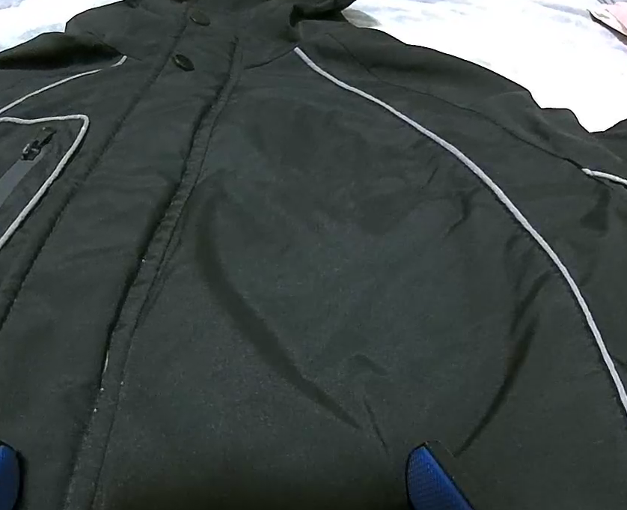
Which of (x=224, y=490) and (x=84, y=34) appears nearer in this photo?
(x=224, y=490)

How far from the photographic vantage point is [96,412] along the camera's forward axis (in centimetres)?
10.0

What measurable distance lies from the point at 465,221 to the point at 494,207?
0.060 feet

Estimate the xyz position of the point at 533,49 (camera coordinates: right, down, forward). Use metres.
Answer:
(0.255, -0.232, 0.440)

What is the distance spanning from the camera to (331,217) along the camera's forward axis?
16.3 cm

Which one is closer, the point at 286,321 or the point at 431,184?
the point at 286,321

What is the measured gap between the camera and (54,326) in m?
0.117

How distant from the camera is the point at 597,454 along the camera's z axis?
10.0 cm

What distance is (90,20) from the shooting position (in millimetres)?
297

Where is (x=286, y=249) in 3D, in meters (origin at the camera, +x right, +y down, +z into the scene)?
(-0.008, -0.002, 0.149)

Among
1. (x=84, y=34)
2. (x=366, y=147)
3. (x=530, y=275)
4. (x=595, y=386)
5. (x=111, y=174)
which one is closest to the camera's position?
(x=595, y=386)

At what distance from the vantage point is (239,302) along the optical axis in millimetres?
130

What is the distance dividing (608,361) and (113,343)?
0.491 ft

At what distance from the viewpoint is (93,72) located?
261 mm

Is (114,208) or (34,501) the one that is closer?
(34,501)

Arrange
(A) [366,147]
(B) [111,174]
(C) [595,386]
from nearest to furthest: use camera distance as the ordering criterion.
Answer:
(C) [595,386]
(B) [111,174]
(A) [366,147]

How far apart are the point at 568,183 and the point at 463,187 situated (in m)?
0.054

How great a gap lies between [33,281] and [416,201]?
0.457 ft

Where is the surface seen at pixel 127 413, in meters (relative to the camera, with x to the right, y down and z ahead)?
(-0.045, 0.038, 0.101)

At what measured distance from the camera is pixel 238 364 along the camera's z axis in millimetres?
114

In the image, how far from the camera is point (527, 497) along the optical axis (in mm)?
93

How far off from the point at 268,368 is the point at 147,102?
0.176 meters

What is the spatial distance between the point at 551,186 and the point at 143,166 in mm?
175
